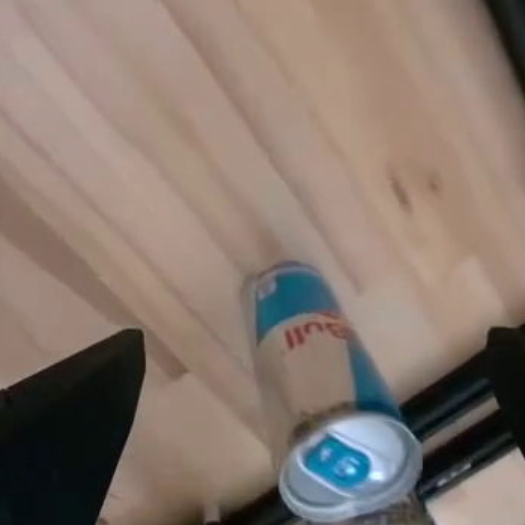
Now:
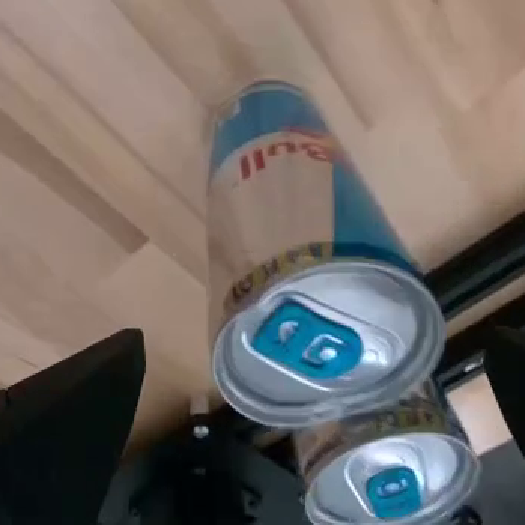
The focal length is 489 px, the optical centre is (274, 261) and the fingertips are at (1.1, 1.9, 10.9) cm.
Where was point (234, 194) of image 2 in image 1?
[284, 360]
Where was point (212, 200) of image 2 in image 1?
[262, 358]
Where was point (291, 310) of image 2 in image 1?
[329, 442]
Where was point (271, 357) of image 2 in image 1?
[314, 472]
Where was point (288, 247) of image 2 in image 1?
[327, 403]
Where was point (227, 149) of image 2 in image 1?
[272, 321]
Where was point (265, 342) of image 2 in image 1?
[312, 462]
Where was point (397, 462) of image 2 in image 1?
out of view
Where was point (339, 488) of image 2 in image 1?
out of view
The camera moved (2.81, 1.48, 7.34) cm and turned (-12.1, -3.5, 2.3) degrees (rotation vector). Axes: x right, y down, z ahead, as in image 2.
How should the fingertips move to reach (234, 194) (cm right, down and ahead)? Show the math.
Match in image 1: (284, 360)
Lens distortion: small
Without the rotation = (284, 360) rotated by (12.1, 3.5, -2.3) degrees = (315, 254)
Shift in x = 315 - 234 = 81 px
Pixels from centre = 315 - 274 = 41 px
Depth = (focal length * move right - pixels from centre * move ahead) / shift = (489 * 2.81 - 41 * 7.34) / 81 = (1374.09 - 300.94) / 81 = 1073.15 / 81 = 13.2 cm
Right of the camera = (x - centre x) * depth / focal length = (234 - 274) * 13.2 / 489 = -1.1 cm
Down from the camera = (y - centre y) * depth / focal length = (194 - 261) * 13.2 / 489 = -1.8 cm
Offset = (right, down, depth) - fingertips = (-1.1, -1.8, 13.2) - (1.1, 1.9, 10.9) = (-2.2, -3.7, 2.3) cm
Between the fingers? no
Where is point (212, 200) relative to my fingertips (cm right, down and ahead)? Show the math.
Match in image 1: (262, 358)
Lens distortion: small
Without the rotation = (262, 358) rotated by (12.1, 3.5, -2.3) degrees = (294, 253)
Shift in x = 294 - 212 = 82 px
Pixels from centre = 294 - 274 = 20 px
Depth = (focal length * move right - pixels from centre * move ahead) / shift = (489 * 2.81 - 20 * 7.34) / 82 = (1374.09 - 146.8) / 82 = 1227.29 / 82 = 15.0 cm
Right of the camera = (x - centre x) * depth / focal length = (212 - 274) * 15.0 / 489 = -1.9 cm
Down from the camera = (y - centre y) * depth / focal length = (200 - 261) * 15.0 / 489 = -1.9 cm
Offset = (right, down, depth) - fingertips = (-1.9, -1.9, 15.0) - (1.1, 1.9, 10.9) = (-3.0, -3.8, 4.1) cm
Between the fingers? no
